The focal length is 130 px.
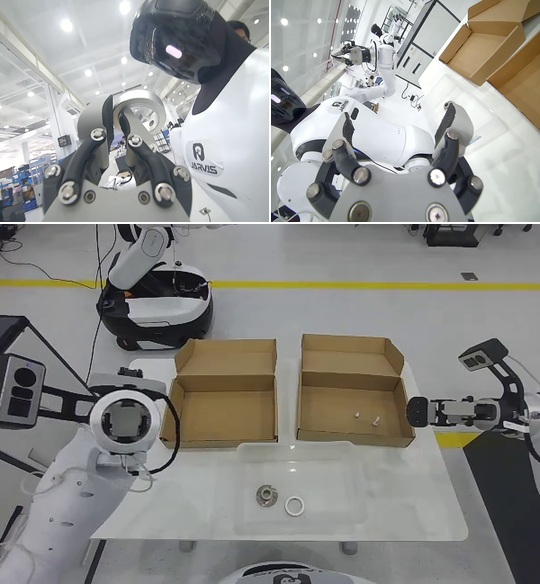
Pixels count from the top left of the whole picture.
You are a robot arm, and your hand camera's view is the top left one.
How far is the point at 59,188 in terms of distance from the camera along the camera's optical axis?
2.51 inches

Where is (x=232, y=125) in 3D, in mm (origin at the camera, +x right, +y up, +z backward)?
(146, -22, -206)

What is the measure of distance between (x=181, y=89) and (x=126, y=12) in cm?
578.5

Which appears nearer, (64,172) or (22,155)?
(64,172)

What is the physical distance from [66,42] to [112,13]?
1856mm

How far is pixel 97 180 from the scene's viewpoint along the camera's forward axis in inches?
3.36

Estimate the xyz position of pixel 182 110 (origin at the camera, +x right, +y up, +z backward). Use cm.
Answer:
(300.8, 7.3, -856.2)

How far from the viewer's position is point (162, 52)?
29.7 centimetres

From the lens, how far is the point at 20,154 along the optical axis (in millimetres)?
5918

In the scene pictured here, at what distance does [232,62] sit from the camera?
10.27 inches

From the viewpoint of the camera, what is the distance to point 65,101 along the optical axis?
570.2 centimetres

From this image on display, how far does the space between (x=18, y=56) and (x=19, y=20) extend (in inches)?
39.11

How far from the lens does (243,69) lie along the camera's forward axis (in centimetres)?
23.4

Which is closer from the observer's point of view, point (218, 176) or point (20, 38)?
point (218, 176)

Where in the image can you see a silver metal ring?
[148,101]

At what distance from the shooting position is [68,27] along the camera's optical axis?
12.343 ft

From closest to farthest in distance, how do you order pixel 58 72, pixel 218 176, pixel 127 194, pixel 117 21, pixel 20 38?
pixel 127 194
pixel 218 176
pixel 20 38
pixel 117 21
pixel 58 72

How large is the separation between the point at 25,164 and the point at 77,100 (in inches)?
163.62
